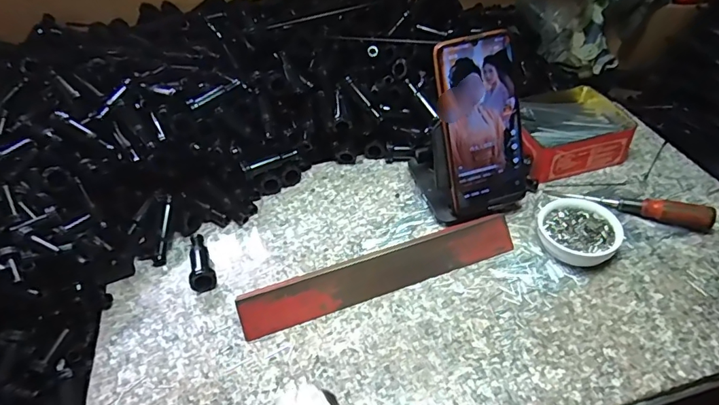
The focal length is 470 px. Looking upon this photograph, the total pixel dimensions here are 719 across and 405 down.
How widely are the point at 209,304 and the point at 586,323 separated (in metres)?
0.332

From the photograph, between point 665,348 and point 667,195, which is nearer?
point 665,348

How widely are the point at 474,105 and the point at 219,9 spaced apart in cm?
41.5

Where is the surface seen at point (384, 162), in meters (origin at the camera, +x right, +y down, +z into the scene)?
(0.031, -0.049, 0.574)

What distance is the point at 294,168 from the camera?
1.787 feet

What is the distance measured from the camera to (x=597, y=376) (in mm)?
362

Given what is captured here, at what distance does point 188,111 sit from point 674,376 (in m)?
0.511

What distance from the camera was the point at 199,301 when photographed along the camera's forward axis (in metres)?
0.443

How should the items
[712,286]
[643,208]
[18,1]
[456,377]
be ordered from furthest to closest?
[18,1], [643,208], [712,286], [456,377]

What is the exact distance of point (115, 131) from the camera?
506mm

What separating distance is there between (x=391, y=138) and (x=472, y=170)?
138mm

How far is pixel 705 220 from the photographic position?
17.51 inches

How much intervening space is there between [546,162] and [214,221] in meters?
0.365

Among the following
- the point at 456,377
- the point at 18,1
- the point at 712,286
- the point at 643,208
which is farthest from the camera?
the point at 18,1

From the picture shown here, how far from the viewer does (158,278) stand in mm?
467

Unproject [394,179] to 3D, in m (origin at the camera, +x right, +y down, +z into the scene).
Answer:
(0.041, -0.027, 0.550)

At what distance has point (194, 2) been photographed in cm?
65.9

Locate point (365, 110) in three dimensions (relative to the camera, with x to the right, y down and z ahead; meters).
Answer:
(0.007, -0.108, 0.552)

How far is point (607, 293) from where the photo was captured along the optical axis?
416 mm

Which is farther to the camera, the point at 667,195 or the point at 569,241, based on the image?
the point at 667,195

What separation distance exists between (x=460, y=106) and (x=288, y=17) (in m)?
0.330

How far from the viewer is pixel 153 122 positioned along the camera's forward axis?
1.714 feet

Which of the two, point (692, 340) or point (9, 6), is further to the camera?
point (9, 6)
